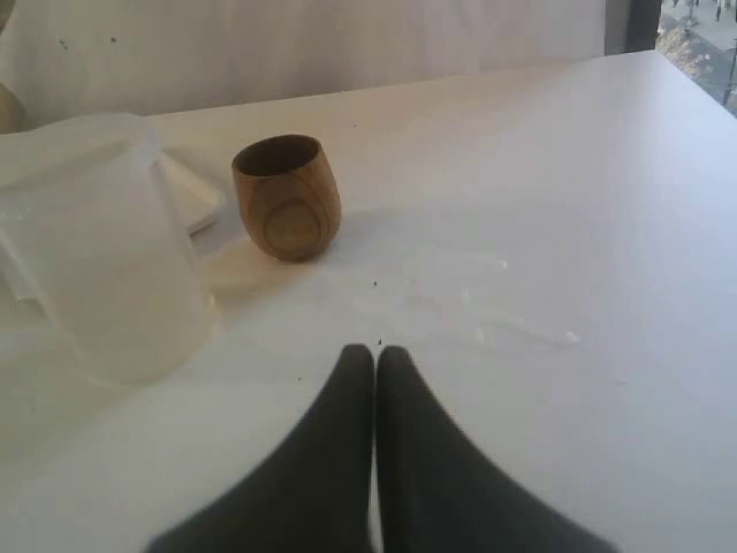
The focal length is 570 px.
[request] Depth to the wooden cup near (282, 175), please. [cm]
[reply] The depth is 41.2 centimetres.
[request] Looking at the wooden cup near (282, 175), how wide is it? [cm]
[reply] Roughly 7.7 centimetres.
